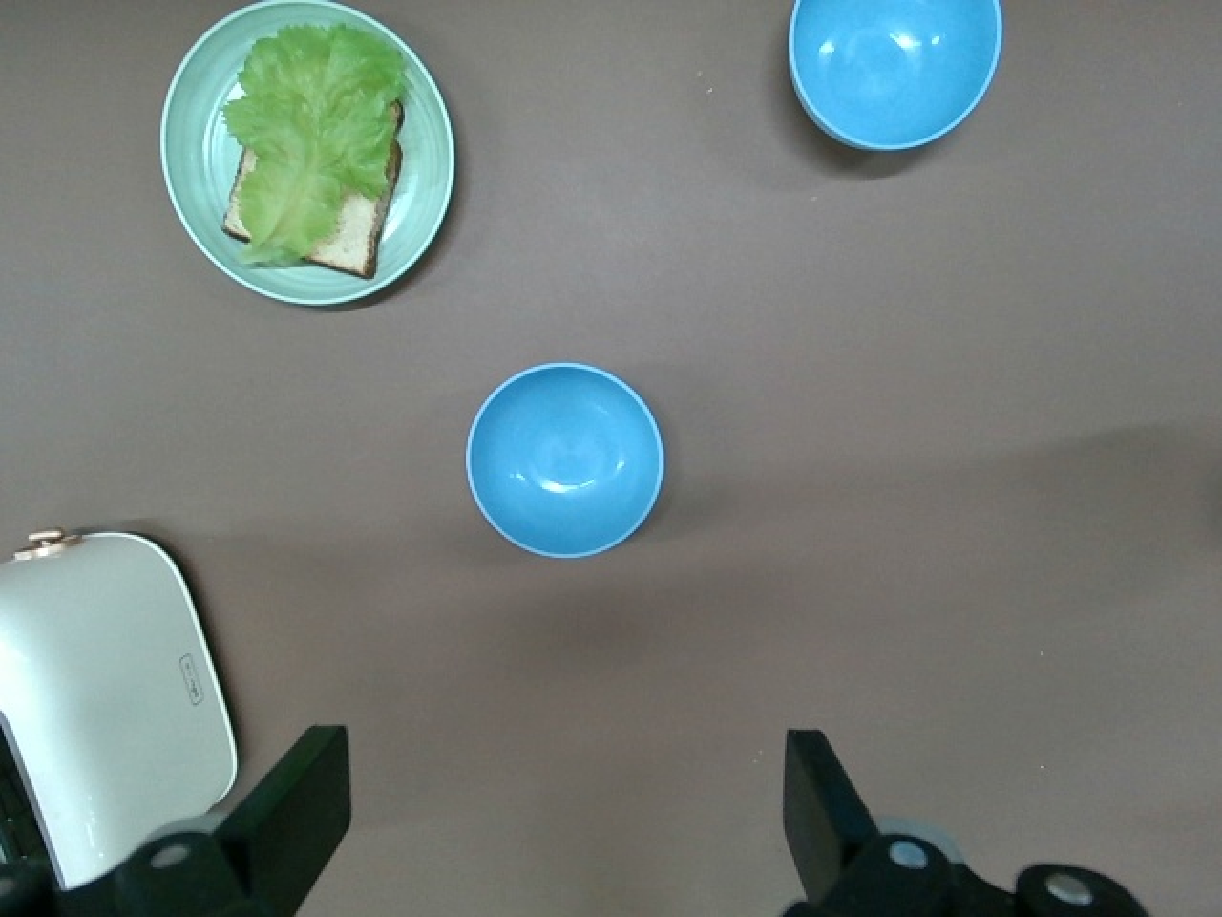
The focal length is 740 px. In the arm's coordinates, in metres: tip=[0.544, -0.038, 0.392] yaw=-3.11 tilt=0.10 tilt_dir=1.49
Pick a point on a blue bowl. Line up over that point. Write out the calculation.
Blue bowl: at (566, 459)
Going straight down, the gripper lands at: (608, 454)
Gap right in the image ≈ -0.032 m
Gap up in the image ≈ -0.004 m
Image right, in the arm's axes = (cos(yaw), sin(yaw)) = (cos(-3.11), sin(-3.11)) = (-1.000, -0.032)
Image up, in the arm's axes = (-sin(yaw), cos(yaw)) = (0.032, -1.000)
Move = gap right * image right + gap up * image up = -0.032 * (-1.000, -0.032) + (-0.004) * (0.032, -1.000) = (0.032, 0.005) m
Goal = tip + move = (0.544, -0.038) + (0.032, 0.005) = (0.576, -0.033) m
Distance to move = sqrt(0.032^2 + 0.005^2) = 0.032 m
Lined up before moving (within 0.02 m)? 0.032 >= 0.02, so no
